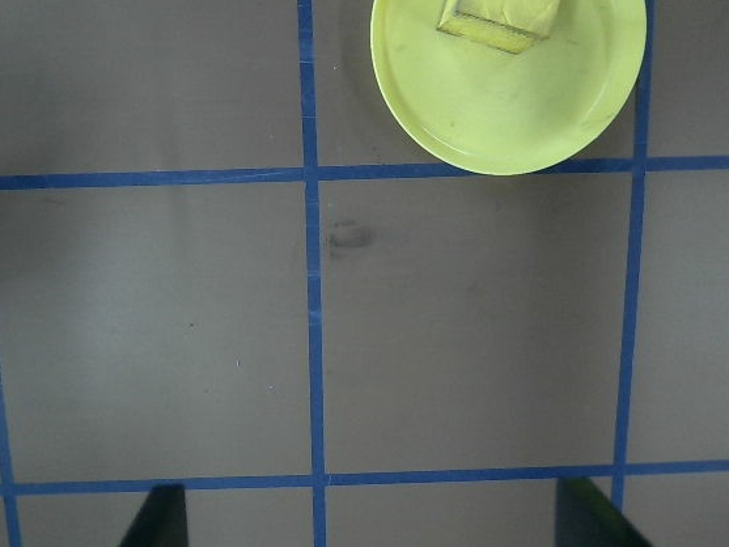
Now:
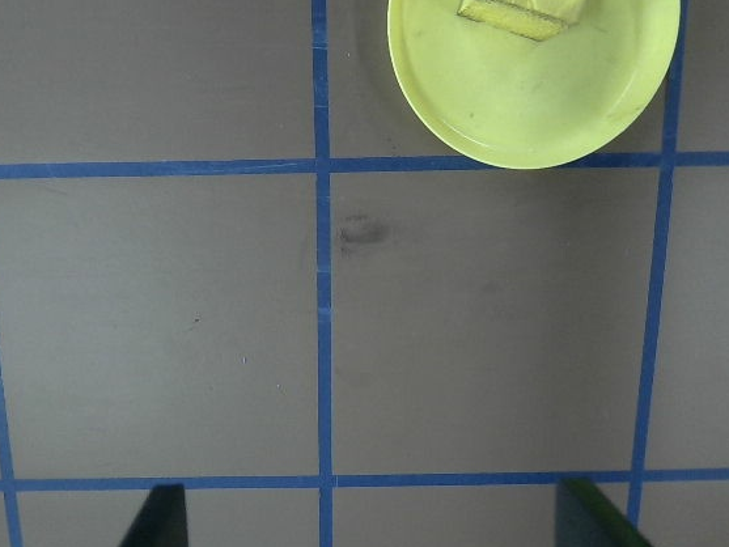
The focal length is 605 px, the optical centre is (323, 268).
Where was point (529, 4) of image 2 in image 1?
[503, 19]
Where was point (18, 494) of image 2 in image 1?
[18, 498]
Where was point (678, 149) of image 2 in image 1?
[649, 155]
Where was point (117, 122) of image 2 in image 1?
[112, 134]
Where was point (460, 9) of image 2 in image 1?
[439, 25]
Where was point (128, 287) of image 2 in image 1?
[125, 293]
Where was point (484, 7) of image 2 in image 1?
[462, 22]
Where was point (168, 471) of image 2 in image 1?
[165, 473]
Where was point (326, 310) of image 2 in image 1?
[317, 313]
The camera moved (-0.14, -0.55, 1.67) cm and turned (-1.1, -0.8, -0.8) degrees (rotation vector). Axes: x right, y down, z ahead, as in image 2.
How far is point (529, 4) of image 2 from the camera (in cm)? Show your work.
In image 1: (503, 19)
Lens distortion: small
Without the rotation = (503, 19) rotated by (1.1, 0.8, 0.8) degrees = (517, 7)
Parallax in x = 517 - 529 = -12 px
Pixels from centre = 517 - 323 = 194 px
Depth = (focal length * move right - pixels from centre * move ahead) / parallax = (605 * (-0.14) - 194 * 1.67) / (-12) = (-84.7 - 323.98) / (-12) = -408.68 / (-12) = 34.1 cm
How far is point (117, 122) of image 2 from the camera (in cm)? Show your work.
In image 1: (112, 134)
Lens distortion: small
Without the rotation = (112, 134) rotated by (1.1, 0.8, 0.8) degrees = (122, 120)
Parallax in x = 122 - 117 = 5 px, too small to triangulate
Depth: about 41.2 cm
